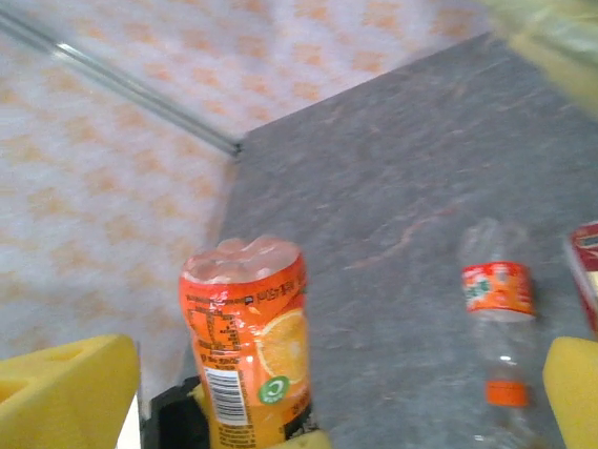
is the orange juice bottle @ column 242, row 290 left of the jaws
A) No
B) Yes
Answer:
B
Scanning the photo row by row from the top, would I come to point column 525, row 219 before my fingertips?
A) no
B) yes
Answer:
B
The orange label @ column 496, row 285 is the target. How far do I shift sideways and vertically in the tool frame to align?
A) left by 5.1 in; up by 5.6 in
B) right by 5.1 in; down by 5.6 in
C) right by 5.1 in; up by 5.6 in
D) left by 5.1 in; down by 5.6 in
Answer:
B
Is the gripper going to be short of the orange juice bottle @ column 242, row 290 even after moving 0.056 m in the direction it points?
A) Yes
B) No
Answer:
A
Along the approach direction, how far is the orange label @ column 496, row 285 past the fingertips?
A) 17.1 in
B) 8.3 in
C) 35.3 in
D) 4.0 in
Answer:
B
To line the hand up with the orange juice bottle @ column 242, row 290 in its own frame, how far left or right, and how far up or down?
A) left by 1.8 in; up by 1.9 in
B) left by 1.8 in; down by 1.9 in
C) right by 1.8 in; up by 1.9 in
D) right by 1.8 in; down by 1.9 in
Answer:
B
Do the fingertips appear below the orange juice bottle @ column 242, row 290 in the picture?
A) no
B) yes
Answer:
B
